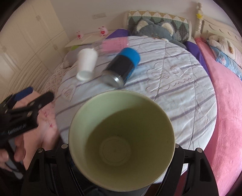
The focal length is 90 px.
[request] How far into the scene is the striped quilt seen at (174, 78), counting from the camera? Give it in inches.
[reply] 8.8 in
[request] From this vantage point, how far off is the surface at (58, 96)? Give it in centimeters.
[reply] 27.3 cm
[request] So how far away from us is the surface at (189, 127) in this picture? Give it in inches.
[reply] 6.1 in
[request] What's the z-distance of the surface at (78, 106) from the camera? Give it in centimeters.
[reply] 23.4 cm
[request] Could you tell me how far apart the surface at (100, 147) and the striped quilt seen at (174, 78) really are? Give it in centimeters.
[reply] 24.7 cm
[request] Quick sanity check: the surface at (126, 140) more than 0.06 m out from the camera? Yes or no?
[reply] yes
